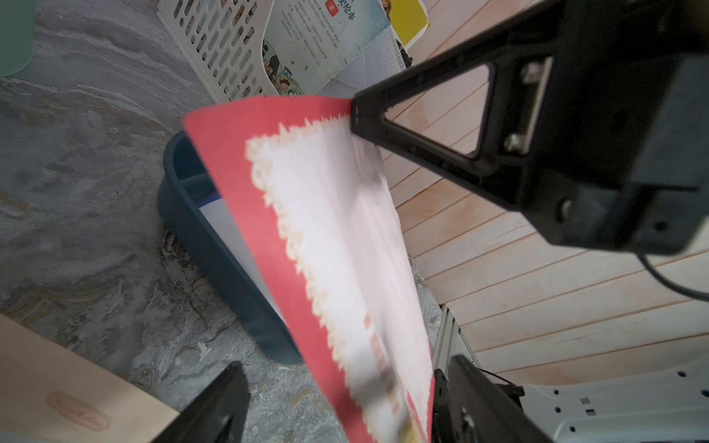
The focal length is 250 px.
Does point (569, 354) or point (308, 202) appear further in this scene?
point (569, 354)

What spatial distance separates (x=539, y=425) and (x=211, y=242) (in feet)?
1.38

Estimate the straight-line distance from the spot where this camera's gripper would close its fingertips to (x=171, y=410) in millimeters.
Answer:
148

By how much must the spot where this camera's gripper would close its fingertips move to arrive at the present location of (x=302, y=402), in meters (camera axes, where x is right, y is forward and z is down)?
(-0.047, 0.160, 0.119)

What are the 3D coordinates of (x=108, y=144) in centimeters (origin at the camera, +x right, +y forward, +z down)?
(-21.4, 22.1, -6.9)

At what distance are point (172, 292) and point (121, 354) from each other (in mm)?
50

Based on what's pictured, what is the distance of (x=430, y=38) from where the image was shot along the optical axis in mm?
543

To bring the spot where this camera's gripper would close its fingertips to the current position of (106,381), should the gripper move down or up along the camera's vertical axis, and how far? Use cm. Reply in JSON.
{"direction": "down", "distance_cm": 3.3}

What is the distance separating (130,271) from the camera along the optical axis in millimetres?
195

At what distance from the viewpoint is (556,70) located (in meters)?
0.08

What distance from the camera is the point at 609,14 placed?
0.07 m

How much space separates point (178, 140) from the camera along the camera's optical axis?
0.651 feet

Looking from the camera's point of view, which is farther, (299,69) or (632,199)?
(299,69)

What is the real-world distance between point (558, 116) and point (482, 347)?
722mm

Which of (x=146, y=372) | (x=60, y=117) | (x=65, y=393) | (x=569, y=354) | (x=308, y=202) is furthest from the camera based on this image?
(x=569, y=354)

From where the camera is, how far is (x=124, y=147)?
9.08 inches

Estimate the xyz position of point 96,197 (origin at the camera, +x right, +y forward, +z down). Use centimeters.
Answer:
(-20.2, 19.9, -2.2)

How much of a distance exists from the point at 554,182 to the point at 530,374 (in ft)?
2.49

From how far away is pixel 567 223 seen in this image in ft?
0.26

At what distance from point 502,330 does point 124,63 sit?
0.83m

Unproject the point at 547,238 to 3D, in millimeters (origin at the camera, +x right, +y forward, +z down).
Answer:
(69, 87, 4)

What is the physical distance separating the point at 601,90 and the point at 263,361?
0.929ft

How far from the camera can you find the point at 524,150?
9.4 centimetres

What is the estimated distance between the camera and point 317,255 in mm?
66

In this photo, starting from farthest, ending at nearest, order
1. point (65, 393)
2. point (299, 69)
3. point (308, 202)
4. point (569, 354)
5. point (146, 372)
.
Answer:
point (569, 354), point (299, 69), point (146, 372), point (65, 393), point (308, 202)

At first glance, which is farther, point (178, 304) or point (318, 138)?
point (178, 304)

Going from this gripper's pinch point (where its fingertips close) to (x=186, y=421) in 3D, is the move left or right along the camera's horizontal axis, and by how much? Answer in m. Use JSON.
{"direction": "left", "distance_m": 0.043}
